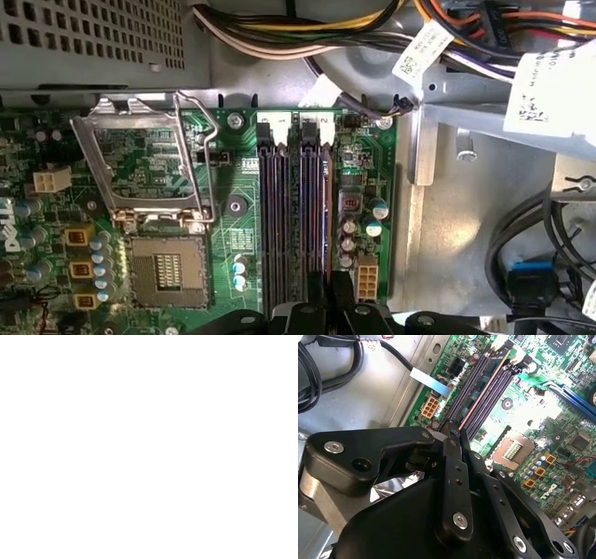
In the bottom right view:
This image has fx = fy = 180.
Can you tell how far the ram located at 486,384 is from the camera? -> Approximately 17.0 centimetres.
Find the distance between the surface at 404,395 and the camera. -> That's 18.4 centimetres.
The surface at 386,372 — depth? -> It's about 17.7 centimetres away.
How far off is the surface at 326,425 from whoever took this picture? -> Roughly 19.0 centimetres.
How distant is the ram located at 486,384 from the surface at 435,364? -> That's roughly 5.0 centimetres.
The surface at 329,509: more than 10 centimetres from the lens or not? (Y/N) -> N
